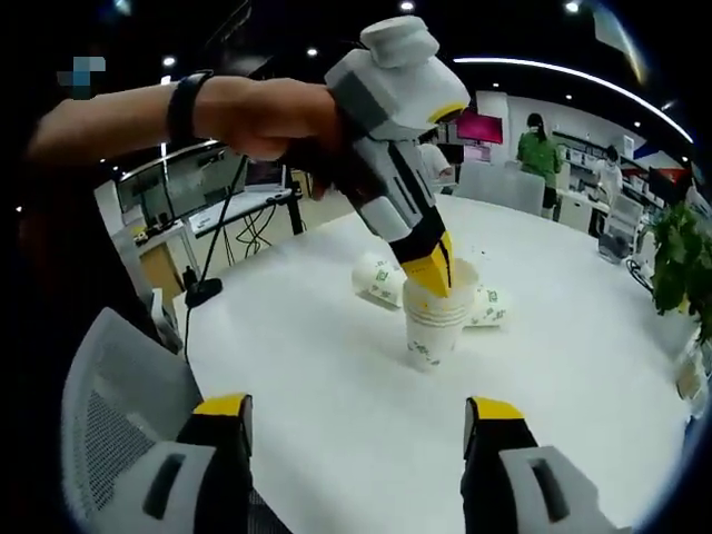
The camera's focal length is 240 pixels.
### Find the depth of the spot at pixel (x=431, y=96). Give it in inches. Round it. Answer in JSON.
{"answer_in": 3}

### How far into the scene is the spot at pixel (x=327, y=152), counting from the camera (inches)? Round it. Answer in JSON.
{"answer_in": 5}

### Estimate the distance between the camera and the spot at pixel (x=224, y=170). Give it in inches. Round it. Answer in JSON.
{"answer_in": 173}

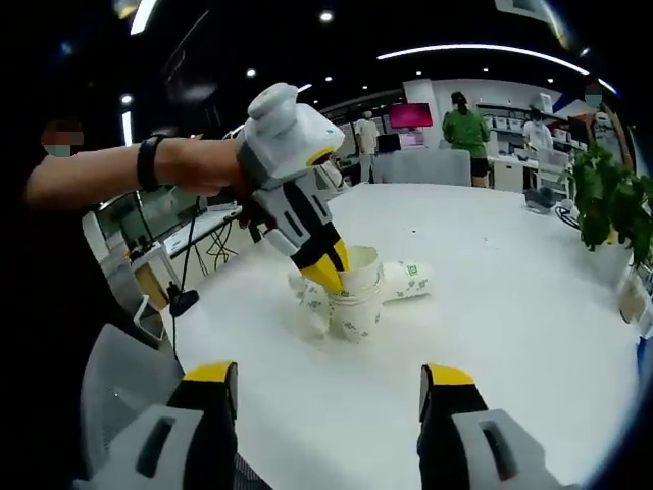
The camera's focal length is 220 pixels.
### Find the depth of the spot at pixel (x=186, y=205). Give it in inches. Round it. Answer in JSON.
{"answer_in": 185}

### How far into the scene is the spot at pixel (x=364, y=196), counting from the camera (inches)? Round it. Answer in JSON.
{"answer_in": 39}

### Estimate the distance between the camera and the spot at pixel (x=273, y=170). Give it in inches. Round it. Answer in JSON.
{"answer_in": 6}

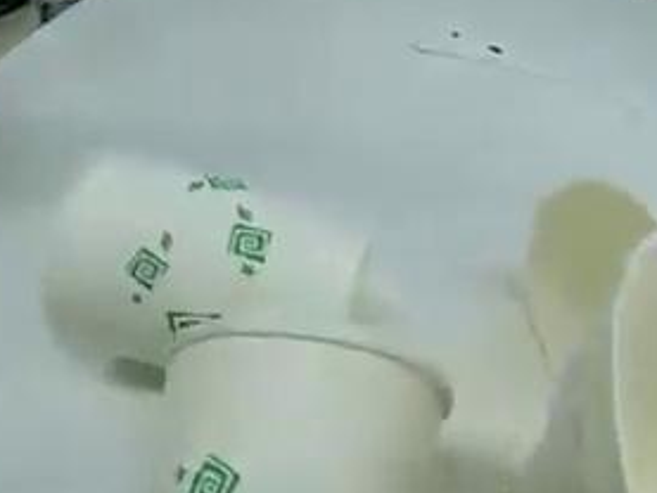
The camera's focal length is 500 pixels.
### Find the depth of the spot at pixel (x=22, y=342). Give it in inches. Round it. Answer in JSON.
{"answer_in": 7}

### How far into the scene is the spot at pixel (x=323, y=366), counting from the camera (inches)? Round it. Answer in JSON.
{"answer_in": 4}

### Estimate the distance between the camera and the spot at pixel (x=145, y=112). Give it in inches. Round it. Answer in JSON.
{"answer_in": 13}

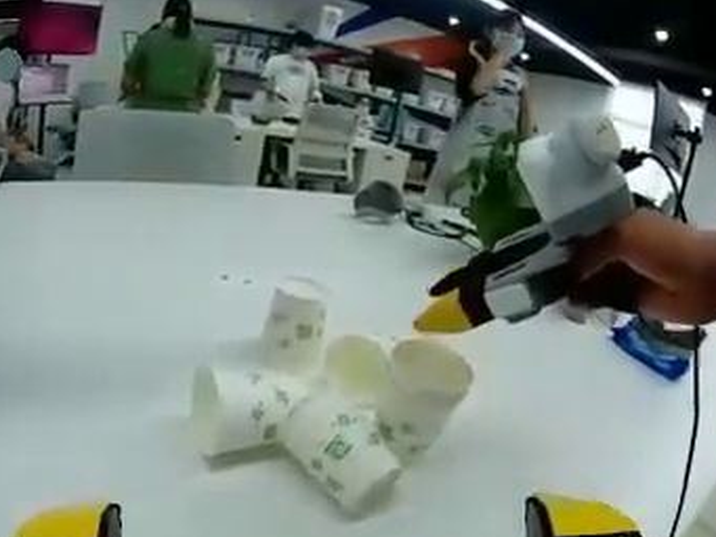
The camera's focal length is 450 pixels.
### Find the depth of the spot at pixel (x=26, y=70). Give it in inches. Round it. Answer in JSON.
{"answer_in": 75}

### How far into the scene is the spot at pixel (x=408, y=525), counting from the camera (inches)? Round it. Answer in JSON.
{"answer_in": 12}

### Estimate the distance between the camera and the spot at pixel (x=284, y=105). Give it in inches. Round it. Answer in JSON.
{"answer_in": 137}

